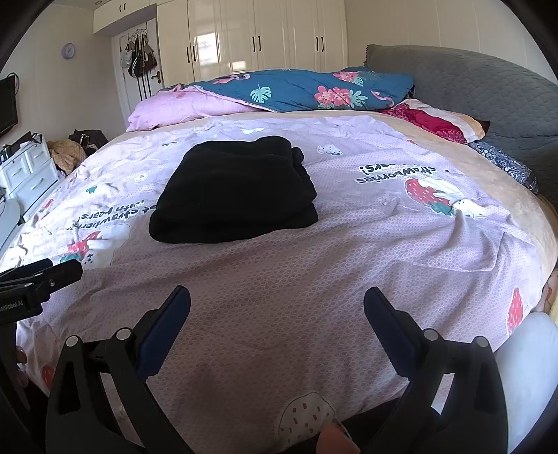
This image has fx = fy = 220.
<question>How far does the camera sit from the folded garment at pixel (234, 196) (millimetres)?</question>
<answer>223</answer>
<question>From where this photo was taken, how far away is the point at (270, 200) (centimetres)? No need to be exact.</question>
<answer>22</answer>
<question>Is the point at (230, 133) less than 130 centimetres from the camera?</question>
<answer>yes</answer>
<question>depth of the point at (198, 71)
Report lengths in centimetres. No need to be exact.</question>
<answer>196</answer>
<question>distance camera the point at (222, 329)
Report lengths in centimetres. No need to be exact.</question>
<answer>15</answer>
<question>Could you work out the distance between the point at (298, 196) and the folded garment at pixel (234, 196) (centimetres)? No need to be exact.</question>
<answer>7</answer>
